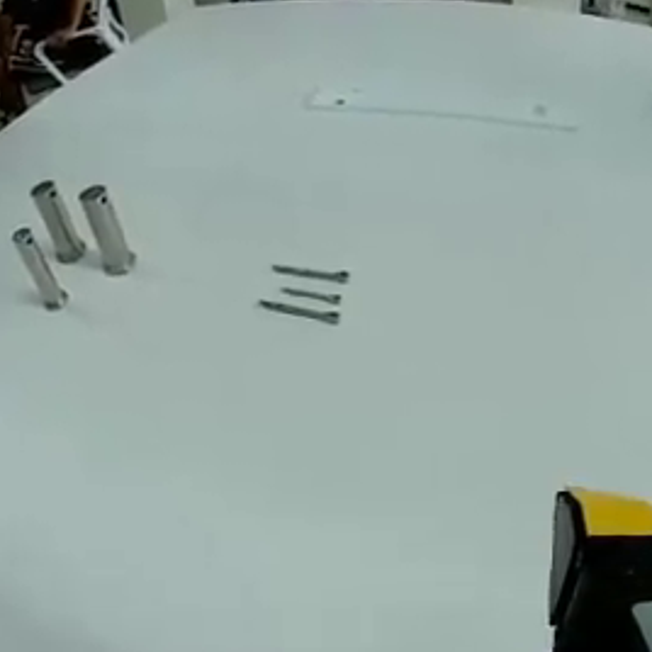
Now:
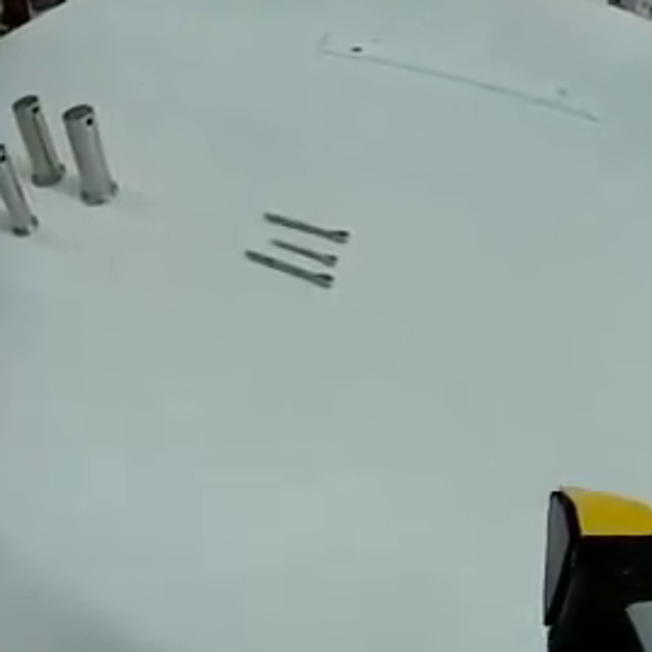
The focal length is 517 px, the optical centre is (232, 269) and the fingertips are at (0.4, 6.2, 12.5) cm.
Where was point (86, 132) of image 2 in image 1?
[102, 210]
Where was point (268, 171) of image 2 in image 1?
[269, 225]
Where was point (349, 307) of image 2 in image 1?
[356, 342]
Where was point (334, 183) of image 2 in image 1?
[333, 229]
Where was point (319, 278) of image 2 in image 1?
[327, 316]
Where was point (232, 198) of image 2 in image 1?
[240, 254]
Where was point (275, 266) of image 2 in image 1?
[285, 310]
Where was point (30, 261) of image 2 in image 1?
[61, 332]
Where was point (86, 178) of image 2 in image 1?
[106, 252]
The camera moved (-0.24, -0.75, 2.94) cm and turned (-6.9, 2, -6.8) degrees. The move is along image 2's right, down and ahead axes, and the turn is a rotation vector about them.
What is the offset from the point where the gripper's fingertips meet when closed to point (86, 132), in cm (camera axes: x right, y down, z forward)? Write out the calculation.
Match in image 1: (102, 210)
Lens distortion: small
Corrected for the turn = (102, 210) rotated by (6.9, -2, 6.8) degrees = (91, 128)
Parallax in x = 91 - 86 = 5 px, too small to triangulate
Depth by eye ~ 30.2 cm
Right of the camera ~ -9.0 cm
Down from the camera ~ -8.5 cm
From the fingertips = (right, down, depth) - fingertips = (-9.0, -8.5, 30.2) - (0.4, 6.2, 12.5) = (-9.4, -14.7, 17.7) cm
Between the fingers? no
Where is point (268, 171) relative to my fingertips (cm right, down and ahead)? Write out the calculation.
Match in image 1: (269, 225)
Lens distortion: small
Corrected for the turn = (269, 225) rotated by (6.9, -2, 6.8) degrees = (260, 165)
Parallax in x = 260 - 268 = -8 px, too small to triangulate
Depth by eye ~ 35.1 cm
Right of the camera ~ 2.5 cm
Down from the camera ~ -6.8 cm
From the fingertips = (right, down, depth) - fingertips = (2.5, -6.8, 35.1) - (0.4, 6.2, 12.5) = (2.1, -13.0, 22.6) cm
Between the fingers? no
